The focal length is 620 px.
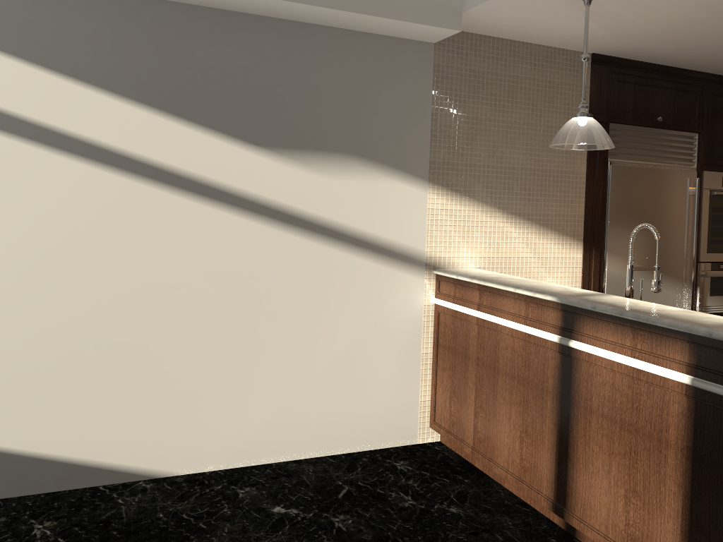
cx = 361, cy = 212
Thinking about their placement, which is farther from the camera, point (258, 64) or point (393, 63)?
point (393, 63)

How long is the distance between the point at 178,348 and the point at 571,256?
267 centimetres

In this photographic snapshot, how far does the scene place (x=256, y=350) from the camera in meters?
3.46

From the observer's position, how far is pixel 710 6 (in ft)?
10.8

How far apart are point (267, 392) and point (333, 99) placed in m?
1.70

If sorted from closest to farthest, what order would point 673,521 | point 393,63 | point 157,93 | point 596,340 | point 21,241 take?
point 673,521 → point 596,340 → point 21,241 → point 157,93 → point 393,63

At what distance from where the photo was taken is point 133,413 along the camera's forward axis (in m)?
3.21

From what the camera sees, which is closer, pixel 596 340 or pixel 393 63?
pixel 596 340

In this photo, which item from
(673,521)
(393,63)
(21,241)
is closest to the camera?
(673,521)

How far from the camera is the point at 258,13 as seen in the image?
339cm

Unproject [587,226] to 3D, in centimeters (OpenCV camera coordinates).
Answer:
(158, 10, 436)

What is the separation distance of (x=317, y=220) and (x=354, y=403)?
3.65 ft

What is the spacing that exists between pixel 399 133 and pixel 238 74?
1.02 metres

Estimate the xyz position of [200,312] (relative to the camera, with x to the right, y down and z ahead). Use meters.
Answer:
(-0.86, 0.54, 3.33)

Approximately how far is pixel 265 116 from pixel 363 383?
1.67 meters

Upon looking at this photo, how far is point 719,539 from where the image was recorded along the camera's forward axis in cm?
212

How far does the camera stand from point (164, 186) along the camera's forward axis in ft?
10.6

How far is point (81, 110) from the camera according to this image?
3.07 metres

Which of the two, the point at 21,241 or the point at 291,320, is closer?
the point at 21,241

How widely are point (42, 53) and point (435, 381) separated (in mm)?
2828

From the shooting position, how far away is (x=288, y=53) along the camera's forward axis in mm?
3482

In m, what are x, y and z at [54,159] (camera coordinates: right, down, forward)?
(-1.50, -0.25, 3.03)

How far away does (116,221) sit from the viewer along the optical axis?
315cm
